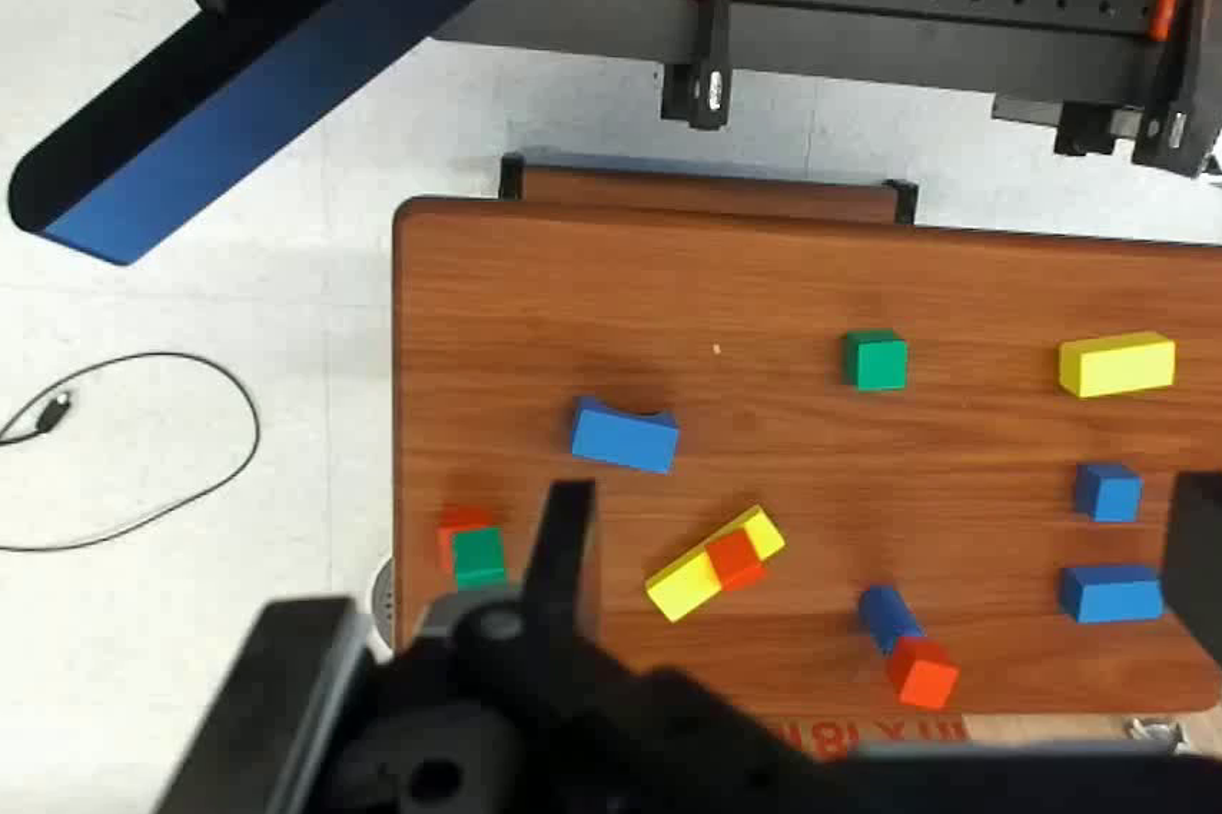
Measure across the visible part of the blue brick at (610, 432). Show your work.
Real span ≈ 6.4 cm
Opposite edges: (572, 424), (676, 447)
Span in pixels = √((676 − 572)² + (447 − 424)²) = 107 px
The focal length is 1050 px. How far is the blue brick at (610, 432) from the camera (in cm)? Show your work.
Distance from the camera = focal length × real span / span in pixels = 1050 × 6.4 / 107 = 62.8 cm
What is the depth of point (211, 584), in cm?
149.4
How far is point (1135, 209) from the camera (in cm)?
143.2
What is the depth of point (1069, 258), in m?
0.659
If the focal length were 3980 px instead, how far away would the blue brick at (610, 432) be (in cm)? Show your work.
Distance from the camera = focal length × real span / span in pixels = 3980 × 6.4 / 107 = 238.1 cm
